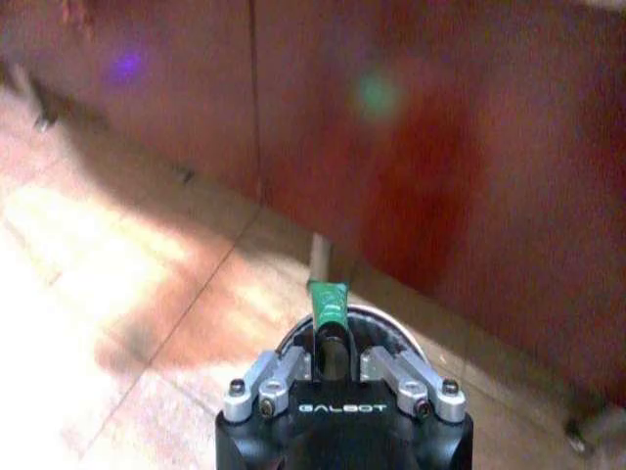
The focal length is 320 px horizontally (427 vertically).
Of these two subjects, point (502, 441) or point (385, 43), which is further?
point (502, 441)

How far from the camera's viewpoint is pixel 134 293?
0.709 m

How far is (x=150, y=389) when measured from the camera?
603 millimetres

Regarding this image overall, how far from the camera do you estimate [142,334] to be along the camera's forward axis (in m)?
0.660

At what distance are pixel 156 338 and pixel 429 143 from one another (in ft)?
1.936

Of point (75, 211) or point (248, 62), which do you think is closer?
point (248, 62)

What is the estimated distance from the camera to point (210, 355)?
25.61 inches

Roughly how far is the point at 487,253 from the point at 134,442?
2.057ft

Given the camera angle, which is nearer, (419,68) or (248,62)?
(419,68)

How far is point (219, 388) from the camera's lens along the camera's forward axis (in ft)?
2.027

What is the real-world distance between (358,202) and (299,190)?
0.111 meters

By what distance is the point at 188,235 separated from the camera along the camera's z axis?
31.86 inches

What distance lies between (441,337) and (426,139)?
0.422 meters

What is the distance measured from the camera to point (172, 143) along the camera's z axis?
2.205 feet

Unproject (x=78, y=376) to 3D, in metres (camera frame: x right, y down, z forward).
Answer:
(-0.450, 0.193, 0.602)

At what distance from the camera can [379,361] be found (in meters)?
0.154

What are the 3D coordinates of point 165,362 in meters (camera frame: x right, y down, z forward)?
(-0.298, 0.182, 0.633)
